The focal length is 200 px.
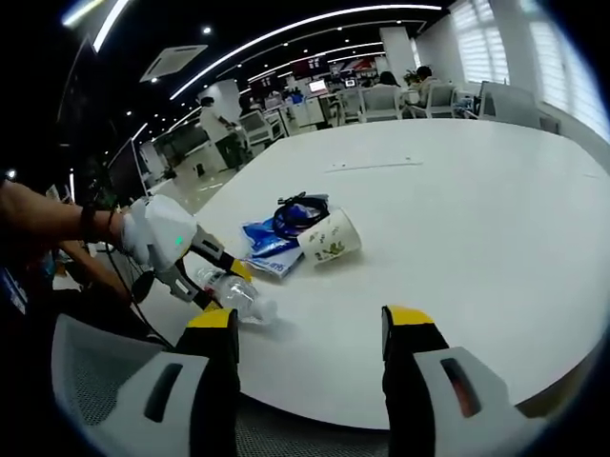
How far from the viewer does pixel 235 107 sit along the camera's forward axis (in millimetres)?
4845

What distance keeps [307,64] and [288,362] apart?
11.634 feet

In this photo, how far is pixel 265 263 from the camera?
12.74 inches

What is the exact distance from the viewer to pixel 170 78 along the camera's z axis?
296.4 centimetres

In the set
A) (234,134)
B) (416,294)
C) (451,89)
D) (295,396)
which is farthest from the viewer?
(234,134)

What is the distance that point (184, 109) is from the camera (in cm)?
439.8

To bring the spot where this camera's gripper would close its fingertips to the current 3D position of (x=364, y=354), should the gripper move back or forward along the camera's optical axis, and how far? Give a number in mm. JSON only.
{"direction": "forward", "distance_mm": 56}

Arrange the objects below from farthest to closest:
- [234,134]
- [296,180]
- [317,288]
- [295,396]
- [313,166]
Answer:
[234,134] → [313,166] → [296,180] → [317,288] → [295,396]

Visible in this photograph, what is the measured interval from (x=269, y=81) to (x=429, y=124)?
3.26m

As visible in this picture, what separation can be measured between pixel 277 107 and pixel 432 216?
3.76 metres

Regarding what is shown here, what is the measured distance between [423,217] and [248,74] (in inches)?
249.56

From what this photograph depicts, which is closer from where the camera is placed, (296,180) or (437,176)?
(437,176)

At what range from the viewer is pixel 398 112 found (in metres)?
1.91

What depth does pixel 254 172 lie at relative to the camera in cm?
79.4

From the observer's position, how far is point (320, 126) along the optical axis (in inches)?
148.68

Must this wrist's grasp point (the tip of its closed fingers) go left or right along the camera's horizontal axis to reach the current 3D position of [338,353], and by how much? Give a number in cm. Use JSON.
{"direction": "right", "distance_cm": 2.3}

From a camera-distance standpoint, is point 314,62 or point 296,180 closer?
point 296,180

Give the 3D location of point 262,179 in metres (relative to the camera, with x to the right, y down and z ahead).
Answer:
(-0.165, -0.164, 0.695)

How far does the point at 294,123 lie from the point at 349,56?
261.6cm

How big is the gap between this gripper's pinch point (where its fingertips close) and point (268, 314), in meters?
0.12

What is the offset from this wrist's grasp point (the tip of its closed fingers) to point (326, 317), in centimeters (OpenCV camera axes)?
(1.1, 6.3, 11.0)

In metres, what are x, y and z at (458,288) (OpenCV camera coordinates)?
(0.195, 0.082, 0.199)

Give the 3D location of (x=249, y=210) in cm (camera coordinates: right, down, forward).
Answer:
(-16.2, -3.9, 53.2)

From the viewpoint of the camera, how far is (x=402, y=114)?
1966 mm

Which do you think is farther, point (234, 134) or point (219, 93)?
point (219, 93)

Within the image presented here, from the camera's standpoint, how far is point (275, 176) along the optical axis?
2.218 ft

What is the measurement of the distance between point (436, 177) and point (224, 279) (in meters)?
0.49
